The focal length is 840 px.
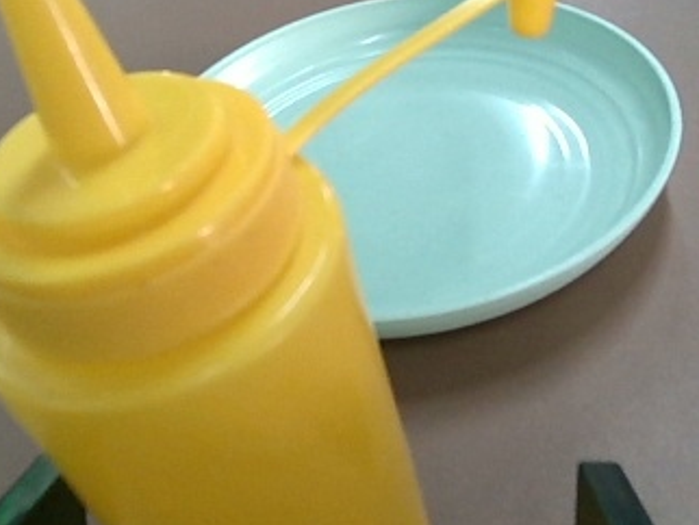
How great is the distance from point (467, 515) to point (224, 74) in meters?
0.22

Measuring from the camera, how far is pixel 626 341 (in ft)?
0.81

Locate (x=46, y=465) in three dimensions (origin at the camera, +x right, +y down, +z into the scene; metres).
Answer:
(-0.051, 0.034, 0.148)

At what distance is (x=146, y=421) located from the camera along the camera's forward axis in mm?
92

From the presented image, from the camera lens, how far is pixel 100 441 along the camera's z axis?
9.5 centimetres

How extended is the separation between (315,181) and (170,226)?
0.082 feet

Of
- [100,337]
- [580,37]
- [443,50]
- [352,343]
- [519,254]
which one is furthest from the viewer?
[443,50]

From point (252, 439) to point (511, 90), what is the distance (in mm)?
269

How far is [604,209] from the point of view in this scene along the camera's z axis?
0.27 meters

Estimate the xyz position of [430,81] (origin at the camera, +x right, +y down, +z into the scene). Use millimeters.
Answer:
(35, -78, 356)

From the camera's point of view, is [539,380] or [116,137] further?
[539,380]

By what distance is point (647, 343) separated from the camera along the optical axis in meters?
0.25

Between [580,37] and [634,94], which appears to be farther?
[580,37]

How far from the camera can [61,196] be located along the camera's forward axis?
0.09 m

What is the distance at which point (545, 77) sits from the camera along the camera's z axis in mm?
338

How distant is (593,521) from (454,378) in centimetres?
11.3

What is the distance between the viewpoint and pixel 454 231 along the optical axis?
11.27 inches

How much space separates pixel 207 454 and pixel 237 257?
2.4cm

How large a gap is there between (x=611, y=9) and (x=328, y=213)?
33.3 cm

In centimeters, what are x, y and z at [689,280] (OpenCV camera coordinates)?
(10.7, 0.6, 26.0)

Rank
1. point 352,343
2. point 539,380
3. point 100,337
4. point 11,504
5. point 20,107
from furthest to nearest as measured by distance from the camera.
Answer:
point 20,107
point 539,380
point 11,504
point 352,343
point 100,337

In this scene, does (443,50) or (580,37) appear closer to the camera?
(580,37)

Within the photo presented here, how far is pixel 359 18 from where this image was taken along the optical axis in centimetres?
37.5
